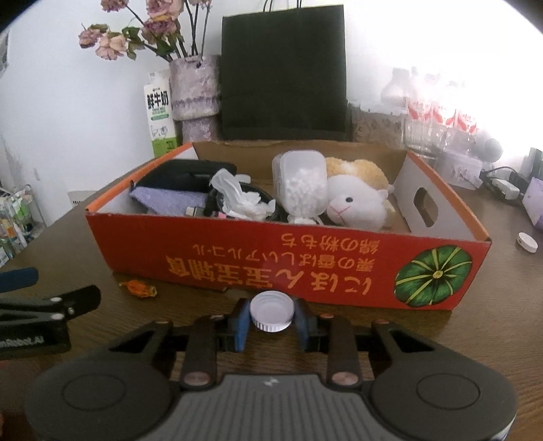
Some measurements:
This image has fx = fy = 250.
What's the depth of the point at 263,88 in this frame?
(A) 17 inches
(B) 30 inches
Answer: A
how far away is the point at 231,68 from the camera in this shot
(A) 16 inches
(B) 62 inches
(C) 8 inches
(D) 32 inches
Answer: A
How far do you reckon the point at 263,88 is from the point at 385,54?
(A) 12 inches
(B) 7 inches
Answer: A
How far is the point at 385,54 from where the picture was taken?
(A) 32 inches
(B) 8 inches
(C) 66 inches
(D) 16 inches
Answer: D
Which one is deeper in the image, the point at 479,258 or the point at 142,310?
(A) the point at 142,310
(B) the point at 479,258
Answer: A
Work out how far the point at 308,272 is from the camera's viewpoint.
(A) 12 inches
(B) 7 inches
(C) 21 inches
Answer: B
